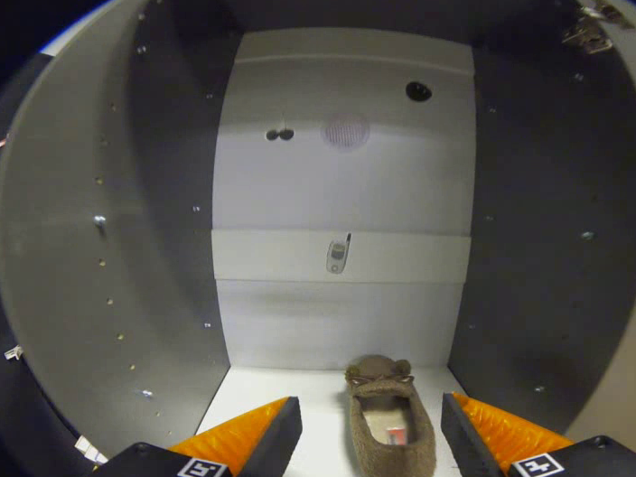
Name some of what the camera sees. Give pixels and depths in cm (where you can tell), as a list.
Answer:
- shoe cabinet [341, 210]: 37.0 cm
- hinge [593, 30]
- small metal fitting [337, 256]: 37.4 cm
- brown fuzzy slipper [391, 427]

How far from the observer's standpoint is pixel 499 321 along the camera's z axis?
26.9cm

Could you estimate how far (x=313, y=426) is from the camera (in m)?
0.271

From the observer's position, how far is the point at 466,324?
1.138 feet

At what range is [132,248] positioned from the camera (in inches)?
8.19

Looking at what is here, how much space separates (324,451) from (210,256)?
30.1cm

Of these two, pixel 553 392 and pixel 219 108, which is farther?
pixel 219 108

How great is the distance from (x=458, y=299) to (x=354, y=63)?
0.416m

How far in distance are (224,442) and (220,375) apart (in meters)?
0.322

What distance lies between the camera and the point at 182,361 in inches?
10.45

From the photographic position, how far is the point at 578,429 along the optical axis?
4.17 inches

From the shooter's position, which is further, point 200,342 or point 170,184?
point 200,342

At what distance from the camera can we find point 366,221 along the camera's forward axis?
0.369 meters

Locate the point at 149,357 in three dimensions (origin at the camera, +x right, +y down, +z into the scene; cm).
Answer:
(-15.3, 10.8, 20.9)

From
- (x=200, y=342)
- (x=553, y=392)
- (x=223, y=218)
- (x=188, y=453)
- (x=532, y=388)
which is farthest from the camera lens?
(x=223, y=218)

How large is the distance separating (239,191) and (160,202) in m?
0.135

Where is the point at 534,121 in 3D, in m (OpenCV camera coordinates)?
(0.199, -0.143, 0.211)

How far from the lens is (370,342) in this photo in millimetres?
392
